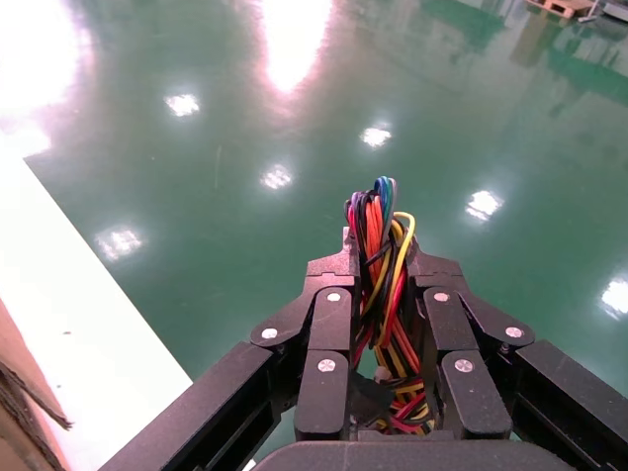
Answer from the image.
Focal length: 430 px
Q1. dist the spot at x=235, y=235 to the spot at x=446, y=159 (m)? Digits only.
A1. 1.03

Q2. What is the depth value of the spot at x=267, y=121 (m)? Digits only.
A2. 2.19

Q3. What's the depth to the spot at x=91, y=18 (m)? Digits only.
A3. 2.69

